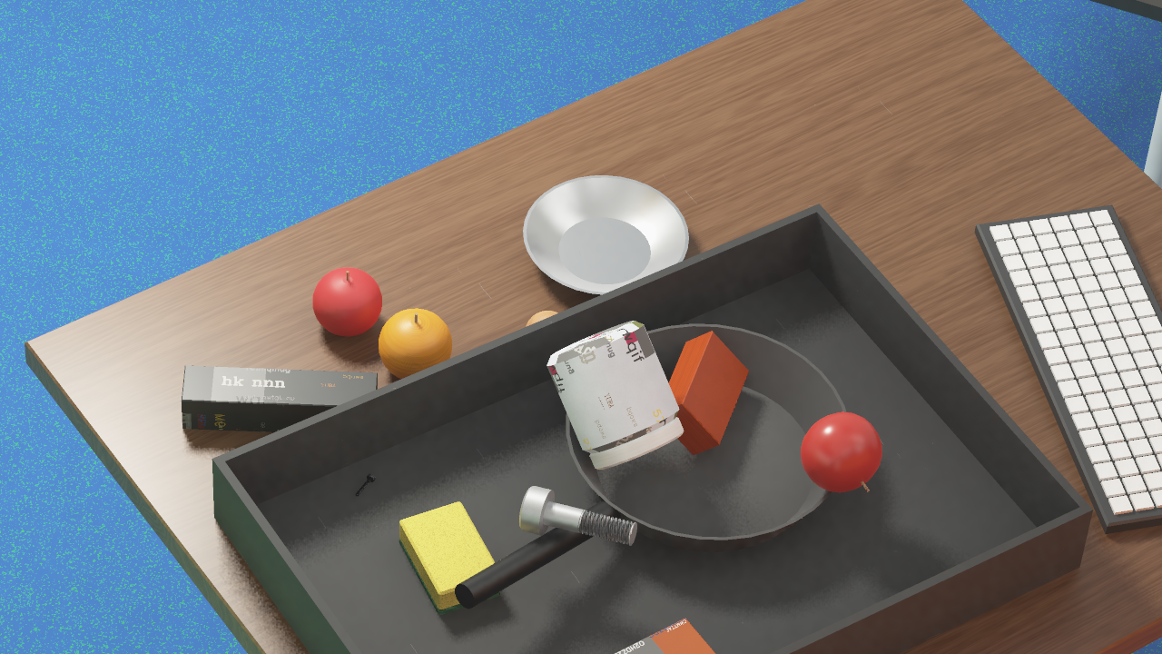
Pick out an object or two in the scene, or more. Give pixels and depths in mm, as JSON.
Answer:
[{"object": "block", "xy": [706, 391], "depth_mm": 3207}, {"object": "jar", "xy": [615, 394], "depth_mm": 3114}]

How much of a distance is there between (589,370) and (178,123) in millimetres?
1326

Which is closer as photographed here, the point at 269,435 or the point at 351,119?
the point at 269,435

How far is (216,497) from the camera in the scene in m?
3.13

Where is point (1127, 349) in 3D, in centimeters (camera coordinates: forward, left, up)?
(331.4, -47.6, -1.9)

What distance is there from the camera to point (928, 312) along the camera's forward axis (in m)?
3.36

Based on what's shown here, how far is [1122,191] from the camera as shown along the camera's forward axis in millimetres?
3470

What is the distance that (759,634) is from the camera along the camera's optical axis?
10.168 ft

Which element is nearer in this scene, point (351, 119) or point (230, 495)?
point (230, 495)

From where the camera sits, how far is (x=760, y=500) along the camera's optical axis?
3.19 meters

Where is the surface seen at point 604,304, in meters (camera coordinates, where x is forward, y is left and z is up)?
(3.246, -0.020, 0.019)

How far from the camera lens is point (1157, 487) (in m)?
3.21

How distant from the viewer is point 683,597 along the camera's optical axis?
3.12m

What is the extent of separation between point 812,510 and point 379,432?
36.9 cm

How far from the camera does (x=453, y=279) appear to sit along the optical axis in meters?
3.35

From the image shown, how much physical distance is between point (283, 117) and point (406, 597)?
1.33 meters

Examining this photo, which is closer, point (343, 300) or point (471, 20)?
point (343, 300)

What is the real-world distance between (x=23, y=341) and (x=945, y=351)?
1.26 meters
